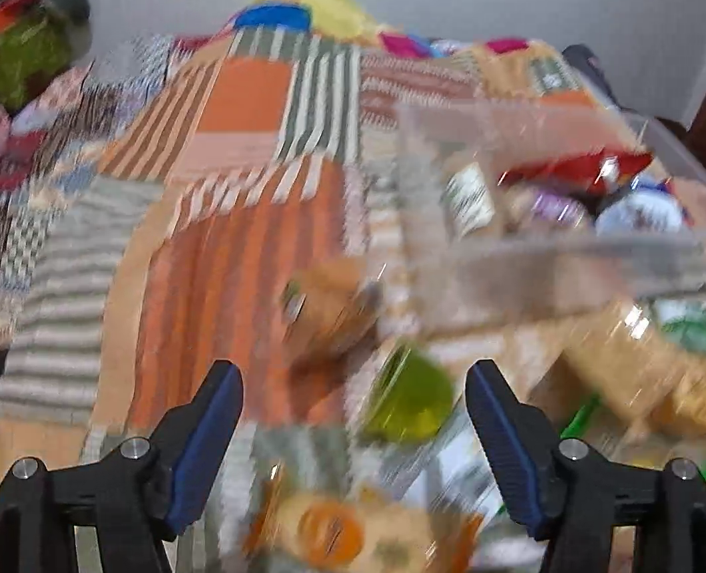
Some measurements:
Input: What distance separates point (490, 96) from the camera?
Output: I'd say 22.5 inches.
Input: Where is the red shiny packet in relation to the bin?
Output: The red shiny packet is inside the clear bin.
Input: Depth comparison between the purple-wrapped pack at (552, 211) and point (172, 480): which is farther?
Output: The farther one is the purple-wrapped pack at (552, 211).
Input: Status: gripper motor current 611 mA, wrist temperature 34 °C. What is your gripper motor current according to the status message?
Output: The gripper motor current is 611 mA.
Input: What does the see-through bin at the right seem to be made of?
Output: It seems to be made of clear plastic.
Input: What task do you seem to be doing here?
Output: Sorting packaged items into a bin.
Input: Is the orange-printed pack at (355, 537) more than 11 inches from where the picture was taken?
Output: no
